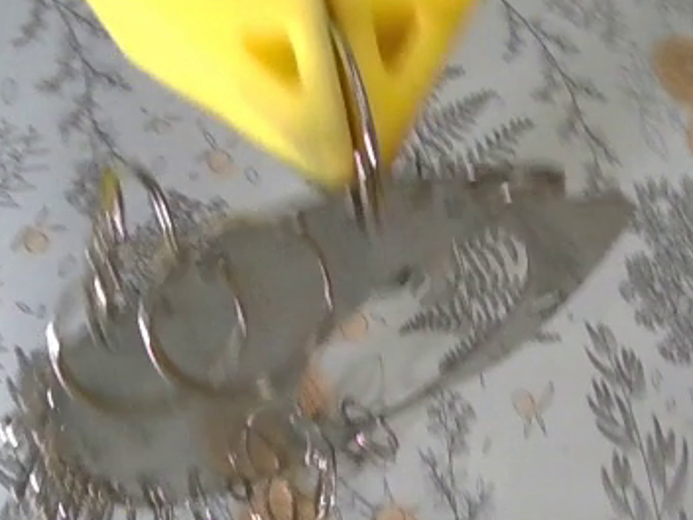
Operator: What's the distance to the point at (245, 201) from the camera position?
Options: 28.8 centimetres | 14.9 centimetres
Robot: 28.8 centimetres
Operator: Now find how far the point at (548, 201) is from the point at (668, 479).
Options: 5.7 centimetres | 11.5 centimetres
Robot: 11.5 centimetres
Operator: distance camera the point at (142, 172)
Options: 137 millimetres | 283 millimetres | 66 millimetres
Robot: 283 millimetres
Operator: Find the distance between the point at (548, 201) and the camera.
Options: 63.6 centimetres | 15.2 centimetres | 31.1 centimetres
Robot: 31.1 centimetres
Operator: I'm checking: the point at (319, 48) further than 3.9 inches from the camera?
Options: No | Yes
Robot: No
